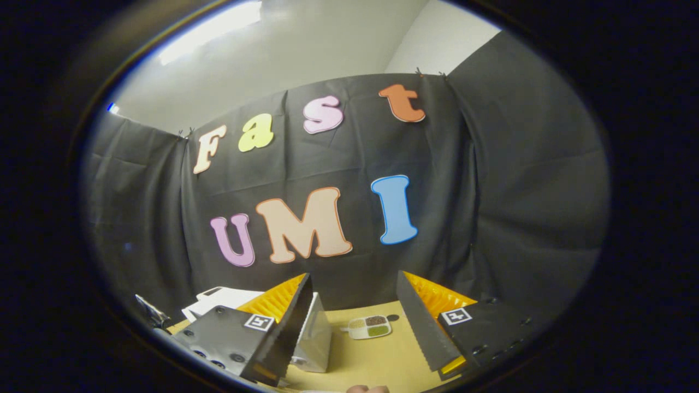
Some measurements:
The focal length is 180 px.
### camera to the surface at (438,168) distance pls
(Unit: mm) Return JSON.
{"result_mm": 673}

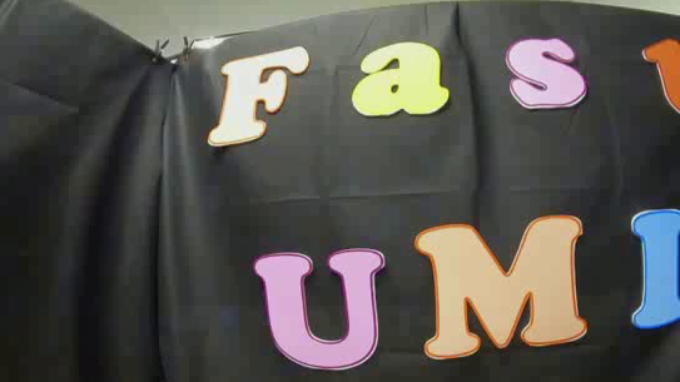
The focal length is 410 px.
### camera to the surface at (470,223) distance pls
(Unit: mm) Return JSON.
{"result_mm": 787}

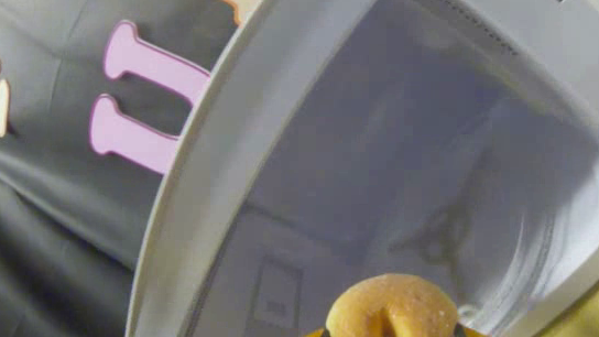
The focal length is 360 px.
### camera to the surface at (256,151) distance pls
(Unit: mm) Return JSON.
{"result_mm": 130}

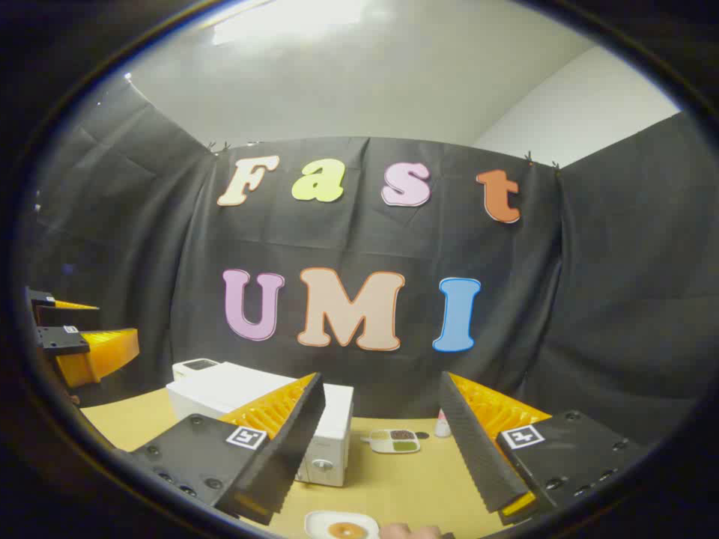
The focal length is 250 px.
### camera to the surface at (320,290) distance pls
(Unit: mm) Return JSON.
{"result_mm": 814}

